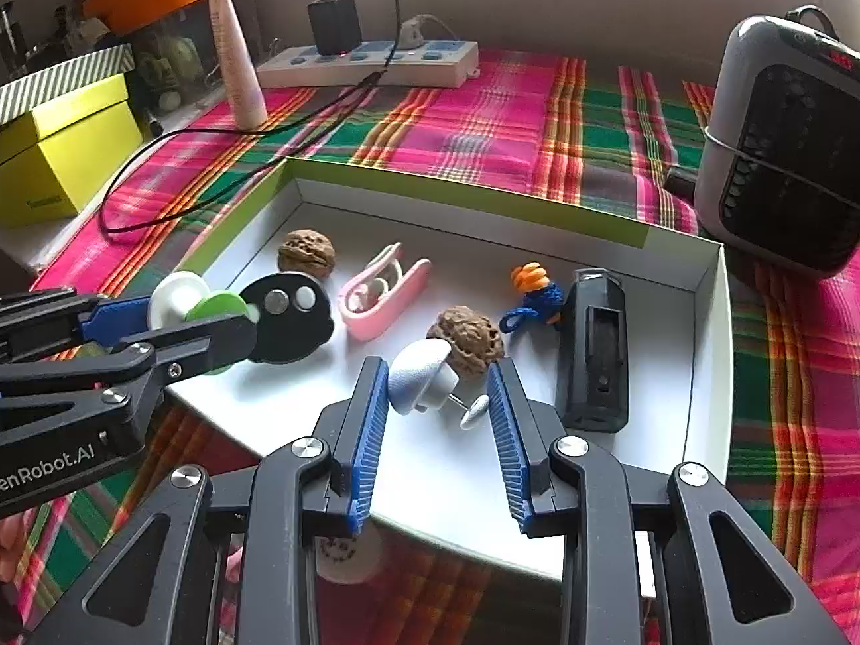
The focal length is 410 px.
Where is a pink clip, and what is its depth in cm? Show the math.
Location: (383, 299)
Edge pixels: (363, 270), (403, 311)
Size in the image = √((403 - 363)² + (311 - 270)²) = 57 px
True size ≈ 2.5 cm
Distance from the camera = focal length × true size / size in the image = 410 × 2.5 / 57 = 18.0 cm
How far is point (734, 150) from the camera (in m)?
0.153
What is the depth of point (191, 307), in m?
0.134
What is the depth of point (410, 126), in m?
0.303
